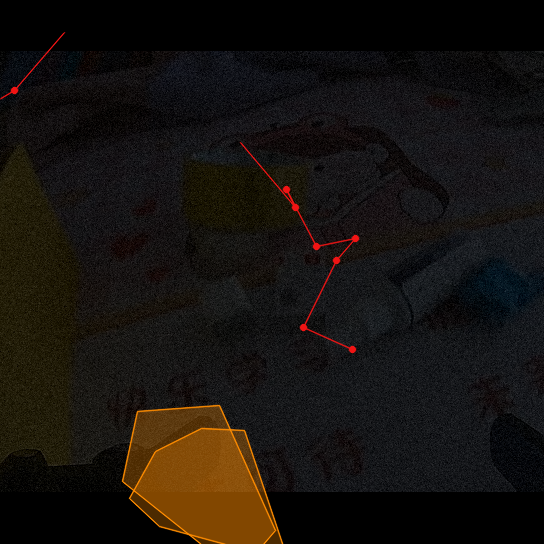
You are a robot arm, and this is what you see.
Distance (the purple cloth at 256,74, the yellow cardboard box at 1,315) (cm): 38
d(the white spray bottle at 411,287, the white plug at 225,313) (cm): 10
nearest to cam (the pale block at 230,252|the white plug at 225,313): white plug
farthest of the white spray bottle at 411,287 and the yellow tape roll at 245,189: yellow tape roll
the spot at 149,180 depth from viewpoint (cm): 43
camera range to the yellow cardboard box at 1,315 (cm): 21
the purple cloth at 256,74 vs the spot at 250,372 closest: spot at 250,372
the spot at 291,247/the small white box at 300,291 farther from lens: spot at 291,247
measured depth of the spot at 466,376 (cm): 23
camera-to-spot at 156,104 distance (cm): 47
